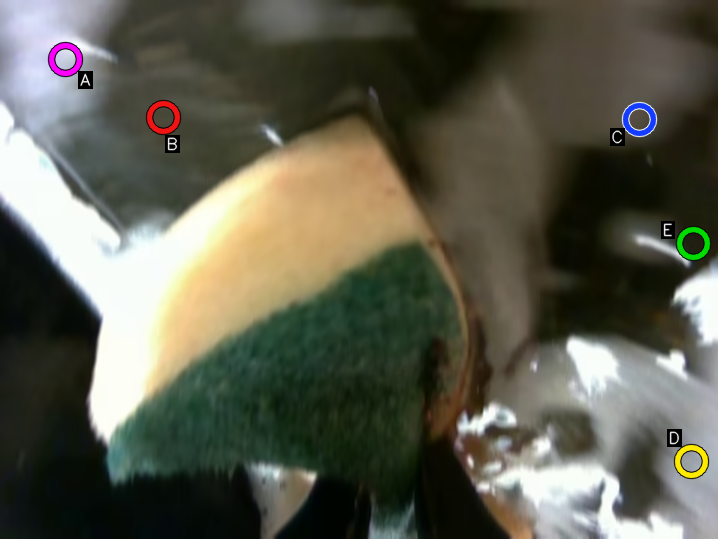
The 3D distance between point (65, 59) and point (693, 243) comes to 3.9in.
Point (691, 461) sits 3.3in from the camera.
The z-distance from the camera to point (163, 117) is 3.2in.
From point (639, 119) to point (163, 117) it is 2.8in.
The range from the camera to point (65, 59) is 3.0in.
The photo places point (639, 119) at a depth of 2.5in.
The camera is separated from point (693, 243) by 2.7in.
